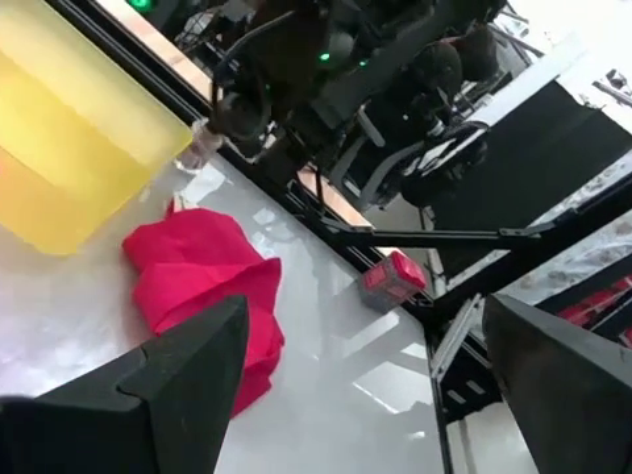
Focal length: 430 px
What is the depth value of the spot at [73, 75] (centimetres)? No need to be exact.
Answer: 43
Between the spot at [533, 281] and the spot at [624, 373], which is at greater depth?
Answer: spot at [533, 281]
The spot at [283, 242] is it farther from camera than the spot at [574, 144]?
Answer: no
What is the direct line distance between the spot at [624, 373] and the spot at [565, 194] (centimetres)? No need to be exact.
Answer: 336
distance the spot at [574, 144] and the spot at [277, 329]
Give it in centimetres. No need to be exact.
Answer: 335
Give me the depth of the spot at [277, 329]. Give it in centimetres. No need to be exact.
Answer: 42
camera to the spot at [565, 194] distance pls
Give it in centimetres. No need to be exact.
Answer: 293
